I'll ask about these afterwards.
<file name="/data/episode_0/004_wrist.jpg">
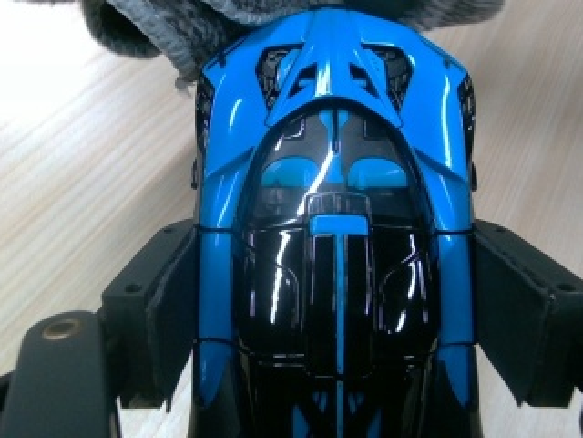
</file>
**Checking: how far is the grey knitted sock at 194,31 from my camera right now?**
10.6 cm

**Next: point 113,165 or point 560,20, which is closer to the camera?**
Point 113,165

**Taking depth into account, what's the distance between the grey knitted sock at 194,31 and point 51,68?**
15.1 cm

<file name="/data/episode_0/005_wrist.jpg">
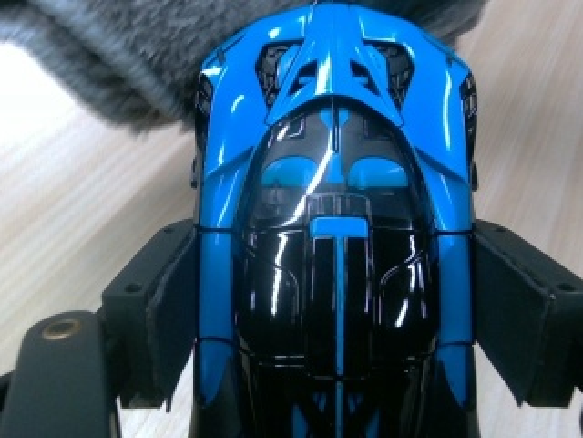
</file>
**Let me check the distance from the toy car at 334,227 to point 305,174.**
1.3 cm

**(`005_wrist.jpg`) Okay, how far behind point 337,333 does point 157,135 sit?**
14.0 cm

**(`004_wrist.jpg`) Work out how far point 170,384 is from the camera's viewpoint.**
6.8 cm

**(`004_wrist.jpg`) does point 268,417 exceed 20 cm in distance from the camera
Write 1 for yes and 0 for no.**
0

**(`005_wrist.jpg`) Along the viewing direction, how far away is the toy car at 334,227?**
7.4 cm

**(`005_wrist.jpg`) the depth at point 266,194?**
7.8 cm

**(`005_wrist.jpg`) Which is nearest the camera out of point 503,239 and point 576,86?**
Point 503,239

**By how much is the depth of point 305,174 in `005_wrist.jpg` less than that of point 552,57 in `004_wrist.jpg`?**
16.0 cm

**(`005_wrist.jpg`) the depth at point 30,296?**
16.2 cm

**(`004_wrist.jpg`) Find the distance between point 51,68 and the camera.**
21.1 cm

